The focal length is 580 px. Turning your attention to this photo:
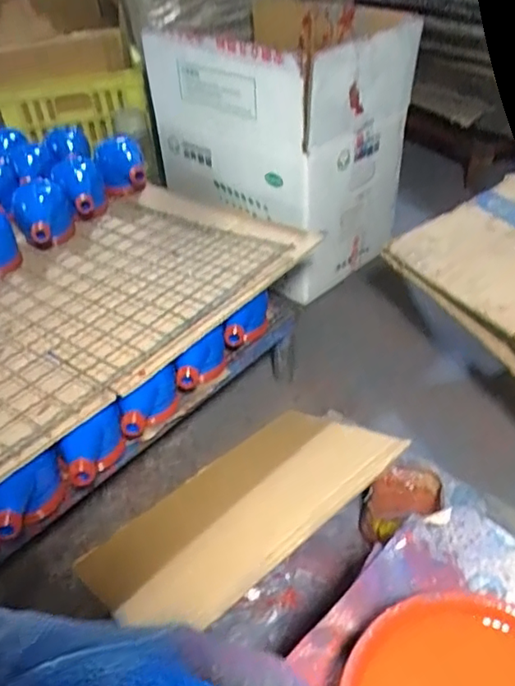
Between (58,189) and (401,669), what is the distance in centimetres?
77.0

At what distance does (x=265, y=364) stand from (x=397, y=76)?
0.534m

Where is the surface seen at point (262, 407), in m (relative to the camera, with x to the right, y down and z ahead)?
(0.008, 0.105, 0.933)

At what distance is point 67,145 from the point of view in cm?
100.7

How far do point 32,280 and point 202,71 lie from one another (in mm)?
472

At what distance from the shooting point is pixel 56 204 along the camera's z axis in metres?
0.885

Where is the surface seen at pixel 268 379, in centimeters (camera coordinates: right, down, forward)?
(1.7, 6.0, 95.5)

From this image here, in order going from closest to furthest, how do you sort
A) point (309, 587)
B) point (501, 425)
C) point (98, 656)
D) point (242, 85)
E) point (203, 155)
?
point (98, 656)
point (309, 587)
point (501, 425)
point (242, 85)
point (203, 155)

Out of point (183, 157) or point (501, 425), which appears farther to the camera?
point (183, 157)

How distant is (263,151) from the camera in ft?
3.202

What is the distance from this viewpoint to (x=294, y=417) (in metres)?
0.878

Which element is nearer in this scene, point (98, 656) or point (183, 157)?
point (98, 656)

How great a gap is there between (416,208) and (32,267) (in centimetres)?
96.8

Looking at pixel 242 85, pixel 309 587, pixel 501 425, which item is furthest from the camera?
pixel 242 85

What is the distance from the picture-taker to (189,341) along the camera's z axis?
0.691 meters

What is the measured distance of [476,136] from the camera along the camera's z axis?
1354 millimetres

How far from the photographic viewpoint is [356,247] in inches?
45.00

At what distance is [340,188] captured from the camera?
3.305 ft

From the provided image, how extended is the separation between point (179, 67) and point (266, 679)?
3.370 ft

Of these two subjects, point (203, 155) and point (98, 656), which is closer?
point (98, 656)

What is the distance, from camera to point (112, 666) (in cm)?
20.1

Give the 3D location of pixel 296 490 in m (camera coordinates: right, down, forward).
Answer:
(0.048, 0.179, 0.704)

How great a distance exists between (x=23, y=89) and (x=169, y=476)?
1009 mm
